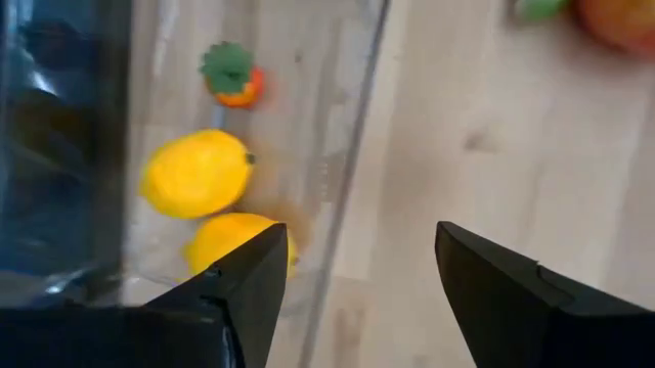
horizontal and vertical gripper correction for the red apple: 0.129 m to the right / 0.074 m up.
camera-to-red apple distance: 0.159 m.
